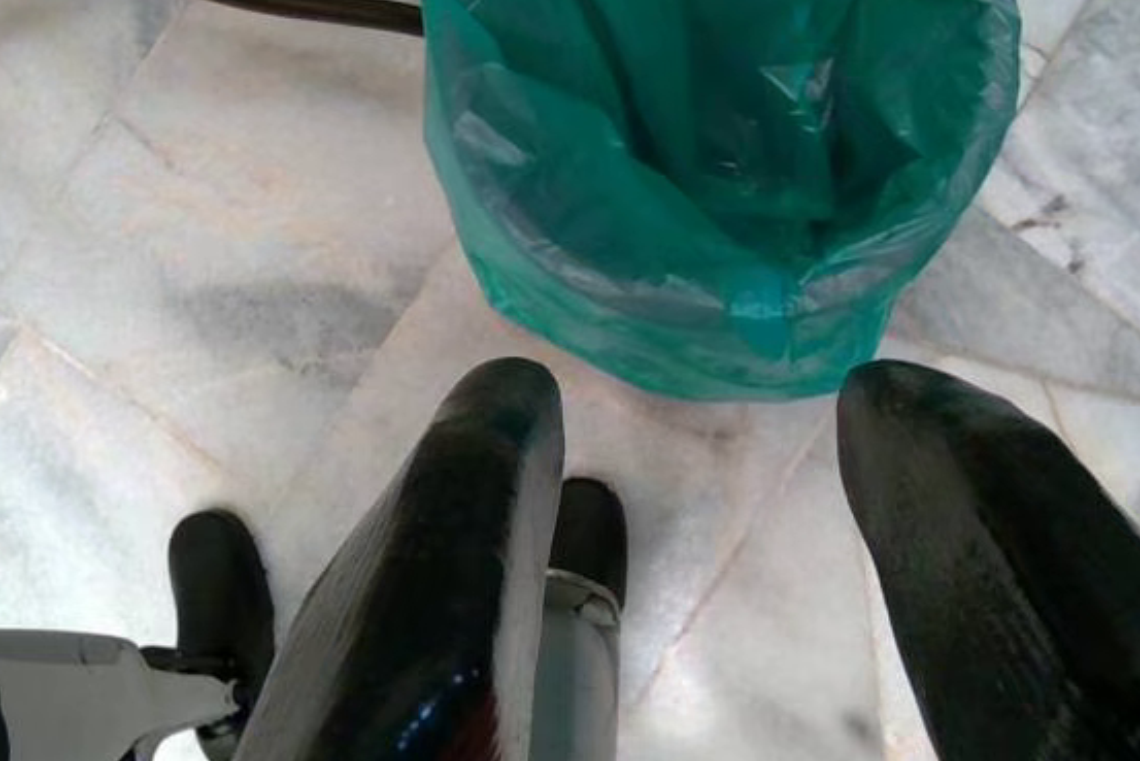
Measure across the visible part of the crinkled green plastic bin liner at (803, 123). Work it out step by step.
Actual size ≈ 28.1 cm
Edges: (425, 123), (1011, 123)
Apparent size = 1011 - 425 = 586 px
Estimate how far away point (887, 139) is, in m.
0.45
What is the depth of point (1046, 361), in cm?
64.1
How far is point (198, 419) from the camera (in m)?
0.67
